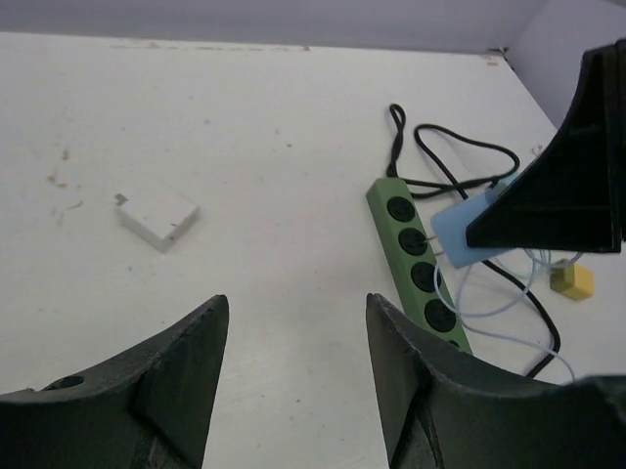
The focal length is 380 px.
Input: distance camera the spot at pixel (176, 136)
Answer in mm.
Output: 459 mm
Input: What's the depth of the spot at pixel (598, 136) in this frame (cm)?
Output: 19.2 cm
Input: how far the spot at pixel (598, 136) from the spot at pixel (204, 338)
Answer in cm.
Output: 21.0 cm
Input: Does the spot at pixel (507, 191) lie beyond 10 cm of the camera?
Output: Yep
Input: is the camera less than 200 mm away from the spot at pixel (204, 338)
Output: Yep
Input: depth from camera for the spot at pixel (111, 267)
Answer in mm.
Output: 363 mm
